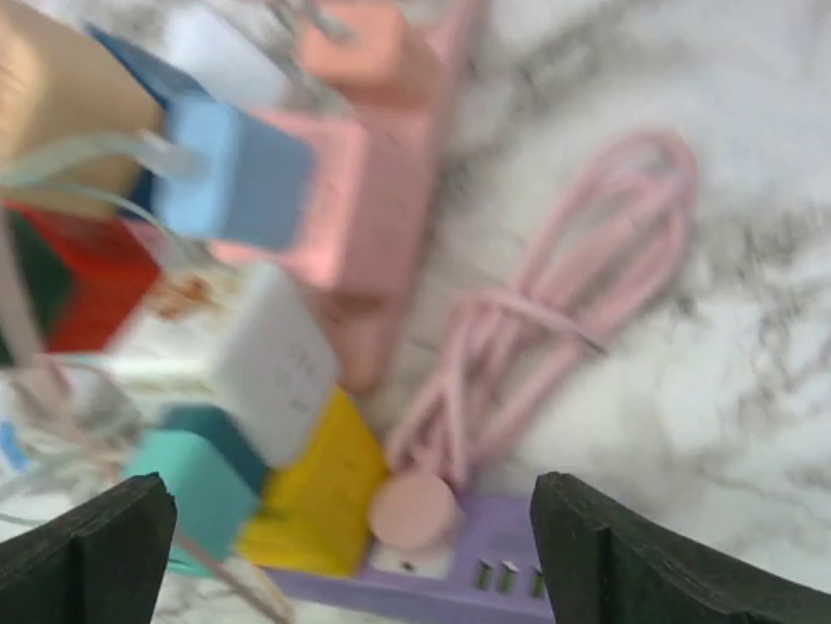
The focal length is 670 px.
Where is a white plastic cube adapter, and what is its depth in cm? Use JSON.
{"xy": [232, 340], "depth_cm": 21.5}
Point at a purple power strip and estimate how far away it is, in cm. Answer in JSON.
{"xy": [492, 594], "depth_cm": 25.4}
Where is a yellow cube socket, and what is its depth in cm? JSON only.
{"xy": [308, 528], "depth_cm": 24.9}
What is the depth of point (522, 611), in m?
0.25
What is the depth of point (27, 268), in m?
0.27
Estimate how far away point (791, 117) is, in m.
0.25
